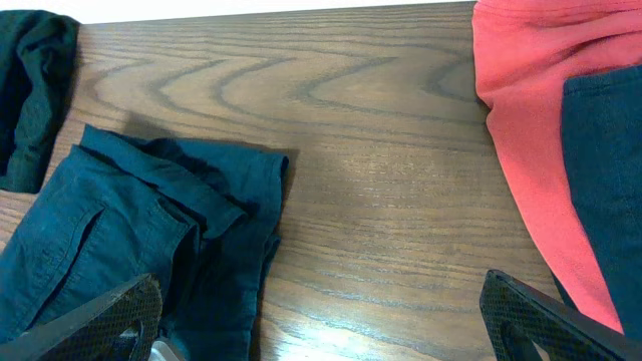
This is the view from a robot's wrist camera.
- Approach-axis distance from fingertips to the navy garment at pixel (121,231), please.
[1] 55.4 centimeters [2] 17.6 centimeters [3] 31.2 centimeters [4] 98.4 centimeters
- 2
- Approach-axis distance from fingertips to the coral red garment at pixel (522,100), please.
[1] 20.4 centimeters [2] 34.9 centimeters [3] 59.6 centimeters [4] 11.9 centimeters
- 1
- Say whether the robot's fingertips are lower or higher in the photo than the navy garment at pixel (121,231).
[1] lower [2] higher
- 1
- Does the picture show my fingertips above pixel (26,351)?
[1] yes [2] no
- 1
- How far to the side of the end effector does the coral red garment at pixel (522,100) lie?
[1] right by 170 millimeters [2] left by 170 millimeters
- 1
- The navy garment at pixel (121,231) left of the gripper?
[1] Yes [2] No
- 1
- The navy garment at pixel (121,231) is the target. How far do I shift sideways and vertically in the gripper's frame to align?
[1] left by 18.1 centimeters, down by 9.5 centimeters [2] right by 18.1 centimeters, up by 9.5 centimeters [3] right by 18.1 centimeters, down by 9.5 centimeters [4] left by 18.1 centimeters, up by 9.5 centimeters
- 1
